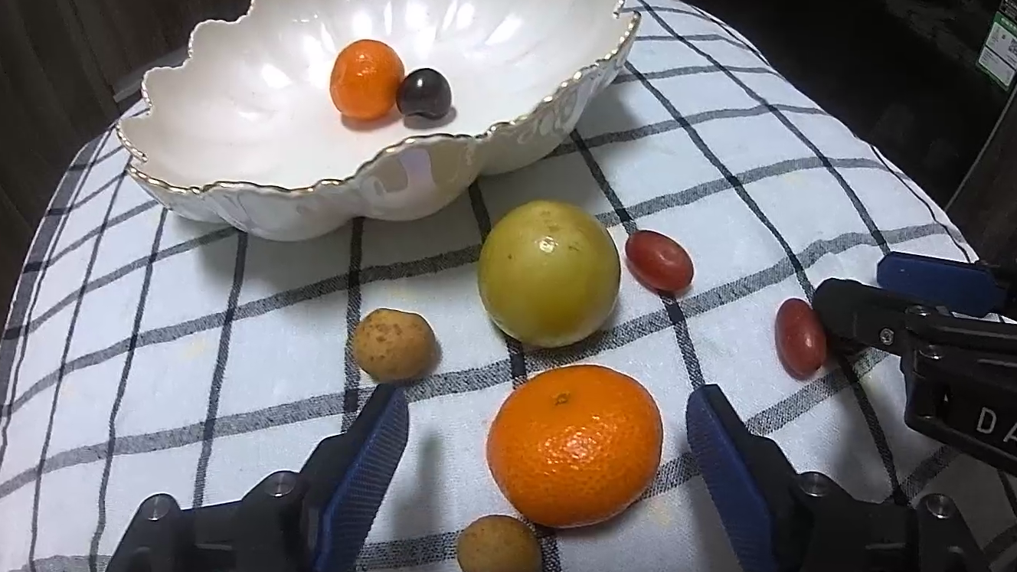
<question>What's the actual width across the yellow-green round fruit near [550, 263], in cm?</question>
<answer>4.5 centimetres</answer>
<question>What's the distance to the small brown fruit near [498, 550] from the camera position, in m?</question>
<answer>0.104 metres</answer>
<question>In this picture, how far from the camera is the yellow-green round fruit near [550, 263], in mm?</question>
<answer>139 millimetres</answer>
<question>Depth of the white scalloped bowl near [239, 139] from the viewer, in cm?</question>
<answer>23.3 centimetres</answer>
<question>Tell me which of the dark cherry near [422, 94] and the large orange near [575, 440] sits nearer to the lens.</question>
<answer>The large orange</answer>
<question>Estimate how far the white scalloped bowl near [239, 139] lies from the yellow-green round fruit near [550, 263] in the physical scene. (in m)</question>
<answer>0.222 metres</answer>
